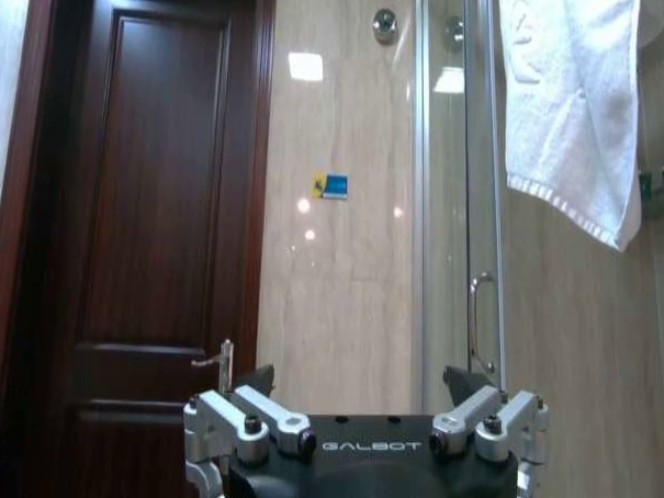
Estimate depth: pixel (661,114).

1.243 m

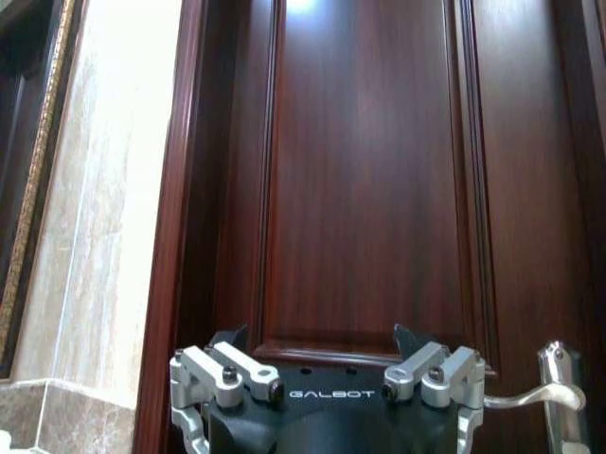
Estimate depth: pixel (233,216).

0.740 m

